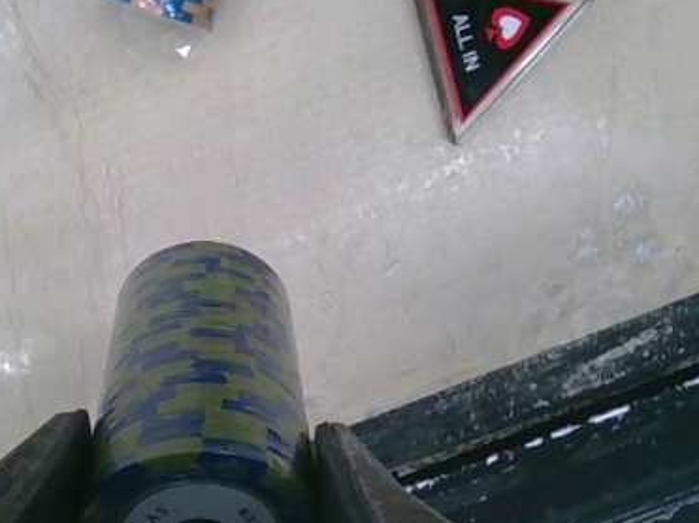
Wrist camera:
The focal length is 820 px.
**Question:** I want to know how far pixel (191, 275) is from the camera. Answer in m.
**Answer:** 0.163 m.

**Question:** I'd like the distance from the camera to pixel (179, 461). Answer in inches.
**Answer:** 4.7 in.

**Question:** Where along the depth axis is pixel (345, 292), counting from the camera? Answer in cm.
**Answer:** 33.8 cm.

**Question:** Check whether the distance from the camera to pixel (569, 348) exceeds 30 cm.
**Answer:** Yes.

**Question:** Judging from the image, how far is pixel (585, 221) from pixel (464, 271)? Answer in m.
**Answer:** 0.054 m.

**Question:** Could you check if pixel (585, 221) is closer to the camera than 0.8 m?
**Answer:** Yes.

